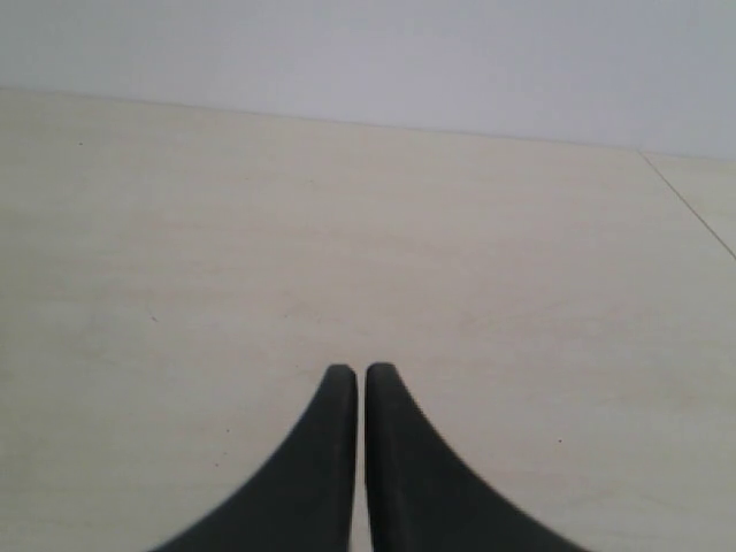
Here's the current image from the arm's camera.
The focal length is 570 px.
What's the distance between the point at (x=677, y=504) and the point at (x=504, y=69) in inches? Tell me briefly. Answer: The distance from the point at (x=677, y=504) to the point at (x=504, y=69) is 19.1 inches.
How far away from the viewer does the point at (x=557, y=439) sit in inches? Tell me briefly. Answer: The point at (x=557, y=439) has a depth from the camera of 13.0 inches.
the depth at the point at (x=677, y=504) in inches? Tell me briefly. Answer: Seen from the camera, the point at (x=677, y=504) lies at a depth of 11.9 inches.
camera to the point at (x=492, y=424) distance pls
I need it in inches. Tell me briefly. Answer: Along the camera's viewing axis, the point at (x=492, y=424) is 13.1 inches out.
